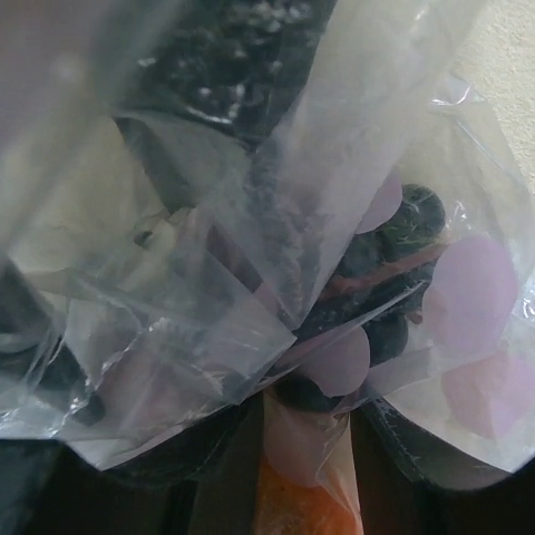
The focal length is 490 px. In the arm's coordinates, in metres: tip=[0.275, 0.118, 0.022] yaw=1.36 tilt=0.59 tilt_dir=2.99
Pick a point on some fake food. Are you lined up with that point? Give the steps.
Fake food: pixel (387, 279)
Where the gripper would land: (301, 392)
Error right in the image ≈ 0.024 m
Error up in the image ≈ 0.037 m
Image right, in the arm's axes = (cos(yaw), sin(yaw)) = (cos(1.36), sin(1.36)) = (0.209, 0.978)
Image up, in the arm's axes = (-sin(yaw), cos(yaw)) = (-0.978, 0.209)
Move = error right × image right + error up × image up = 0.024 × (0.209, 0.978) + 0.037 × (-0.978, 0.209) = (-0.031, 0.031) m
Goal = tip + move = (0.275, 0.118) + (-0.031, 0.031) = (0.244, 0.149) m
Distance to move = √((-0.031)² + 0.031²) = 0.044 m
Lined up (within 0.02 m)? 0.044 ≥ 0.02, so no
